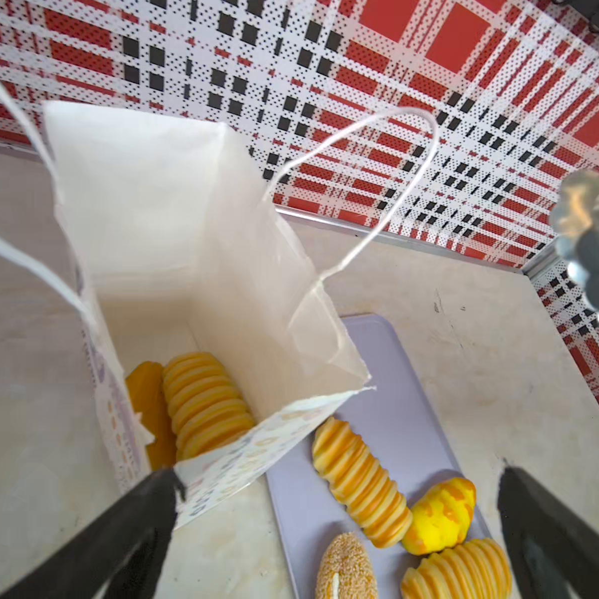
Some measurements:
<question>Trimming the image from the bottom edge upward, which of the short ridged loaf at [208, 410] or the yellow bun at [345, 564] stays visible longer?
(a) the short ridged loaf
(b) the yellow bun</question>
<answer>a</answer>
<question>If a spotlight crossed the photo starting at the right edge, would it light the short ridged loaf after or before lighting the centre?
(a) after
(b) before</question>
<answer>a</answer>
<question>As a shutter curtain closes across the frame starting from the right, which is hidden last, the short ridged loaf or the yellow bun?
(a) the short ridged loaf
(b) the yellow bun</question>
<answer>a</answer>
